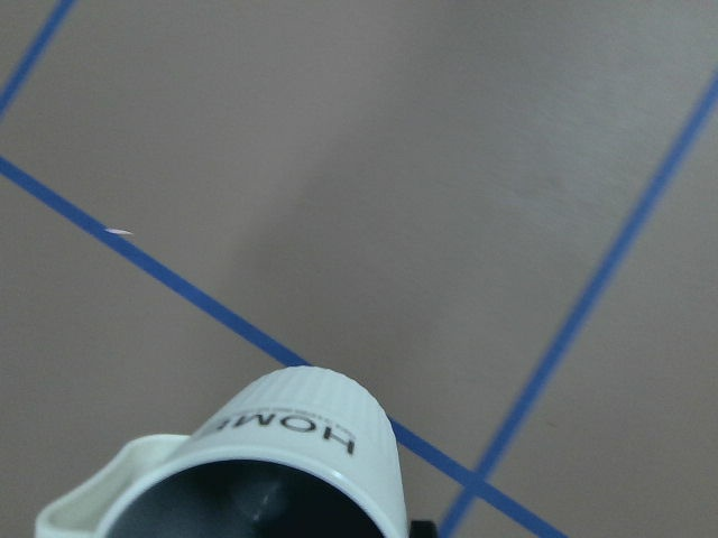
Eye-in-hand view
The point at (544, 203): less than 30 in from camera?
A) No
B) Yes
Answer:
B
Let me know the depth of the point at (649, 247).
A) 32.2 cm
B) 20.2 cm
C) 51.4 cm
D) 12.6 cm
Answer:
A
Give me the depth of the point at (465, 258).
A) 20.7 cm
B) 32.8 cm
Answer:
B
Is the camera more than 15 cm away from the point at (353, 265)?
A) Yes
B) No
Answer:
A
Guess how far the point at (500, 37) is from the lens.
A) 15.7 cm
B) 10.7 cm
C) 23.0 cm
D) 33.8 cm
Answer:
D
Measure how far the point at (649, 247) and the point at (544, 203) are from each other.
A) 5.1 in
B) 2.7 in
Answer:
B
